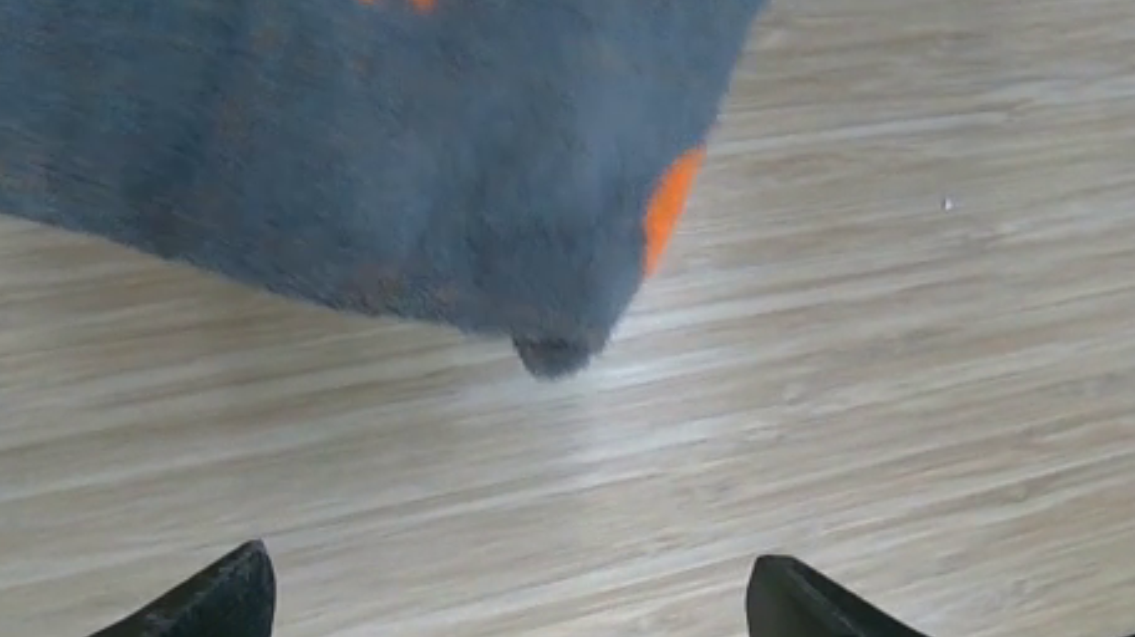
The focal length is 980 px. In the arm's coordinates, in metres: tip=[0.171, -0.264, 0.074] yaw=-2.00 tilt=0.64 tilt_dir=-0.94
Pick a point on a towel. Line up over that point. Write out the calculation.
Towel: at (379, 85)
Where the gripper would land: (416, 450)
Error right in the picture ≈ -0.008 m
Error up in the picture ≈ 0.071 m
Picture right, in the arm's axes = (cos(yaw), sin(yaw)) = (cos(-2.00), sin(-2.00)) = (-0.416, -0.909)
Picture up, in the arm's axes = (-sin(yaw), cos(yaw)) = (0.909, -0.416)
Move = error right · picture right + error up · picture up = -0.008 · (-0.416, -0.909) + 0.071 · (0.909, -0.416) = (0.068, -0.022) m
Target = tip + move = (0.171, -0.264) + (0.068, -0.022) = (0.239, -0.286) m
Length of the move = √(0.068² + (-0.022)²) = 0.071 m
Lined up already (within 0.02 m)? 0.071 ≥ 0.02, so no
